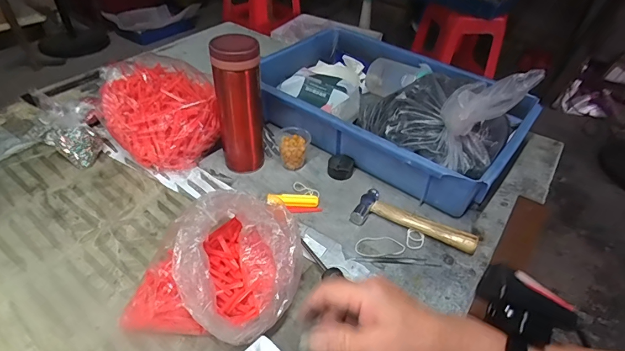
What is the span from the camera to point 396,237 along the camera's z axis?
487 mm

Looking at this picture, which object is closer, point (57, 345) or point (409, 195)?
point (57, 345)

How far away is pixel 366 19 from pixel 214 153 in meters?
1.90

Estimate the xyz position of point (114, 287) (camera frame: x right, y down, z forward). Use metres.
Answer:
(-0.214, 0.122, 0.420)

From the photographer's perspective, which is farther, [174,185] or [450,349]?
[174,185]

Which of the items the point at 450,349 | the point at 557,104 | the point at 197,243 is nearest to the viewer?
the point at 450,349

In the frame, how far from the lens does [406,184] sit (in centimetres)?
53.2

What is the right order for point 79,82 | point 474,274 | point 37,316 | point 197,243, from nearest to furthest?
1. point 197,243
2. point 37,316
3. point 474,274
4. point 79,82

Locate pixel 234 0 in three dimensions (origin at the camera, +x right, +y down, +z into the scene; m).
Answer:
(-0.446, -1.007, 2.227)

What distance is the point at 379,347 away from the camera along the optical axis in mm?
267

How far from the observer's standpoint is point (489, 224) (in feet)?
1.69

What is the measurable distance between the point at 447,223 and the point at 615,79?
6.568 ft

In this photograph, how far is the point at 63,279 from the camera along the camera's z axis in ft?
1.40

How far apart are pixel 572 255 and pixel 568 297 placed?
5.98 inches

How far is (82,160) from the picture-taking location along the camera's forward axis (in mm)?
555

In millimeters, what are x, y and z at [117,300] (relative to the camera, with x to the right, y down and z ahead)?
(-204, 132, 407)

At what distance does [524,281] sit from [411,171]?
0.767 ft

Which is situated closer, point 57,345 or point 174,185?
point 57,345

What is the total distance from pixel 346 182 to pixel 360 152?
49mm

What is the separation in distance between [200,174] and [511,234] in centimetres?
115.6

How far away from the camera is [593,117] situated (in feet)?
6.47

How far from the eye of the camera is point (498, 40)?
1840mm

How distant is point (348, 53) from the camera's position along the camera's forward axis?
809mm
